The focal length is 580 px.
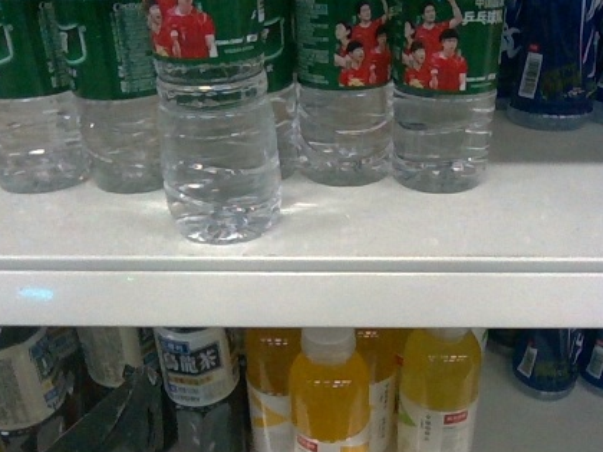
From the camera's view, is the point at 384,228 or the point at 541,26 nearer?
the point at 384,228

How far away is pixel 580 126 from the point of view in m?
0.47

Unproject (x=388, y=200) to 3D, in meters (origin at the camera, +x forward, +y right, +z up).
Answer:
(0.353, 0.054, 0.016)

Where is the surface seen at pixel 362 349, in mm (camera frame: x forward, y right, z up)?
(462, 50, -101)

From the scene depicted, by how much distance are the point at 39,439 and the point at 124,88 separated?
0.31 metres

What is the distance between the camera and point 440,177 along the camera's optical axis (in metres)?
0.36

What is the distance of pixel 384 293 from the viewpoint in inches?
11.26

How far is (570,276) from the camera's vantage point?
0.914 ft

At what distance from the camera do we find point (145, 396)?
0.314 feet

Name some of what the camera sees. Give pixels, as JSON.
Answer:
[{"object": "water", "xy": [214, 81]}]

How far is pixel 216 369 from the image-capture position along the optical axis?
1.517ft

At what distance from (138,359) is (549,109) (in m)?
0.41

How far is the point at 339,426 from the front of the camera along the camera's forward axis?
42.6 centimetres

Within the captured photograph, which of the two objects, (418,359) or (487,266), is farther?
(418,359)

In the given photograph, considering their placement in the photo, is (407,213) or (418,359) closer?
(407,213)

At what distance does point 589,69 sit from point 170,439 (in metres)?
0.50

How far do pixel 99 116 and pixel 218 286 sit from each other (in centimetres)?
13.5

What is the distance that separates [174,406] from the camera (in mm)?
485
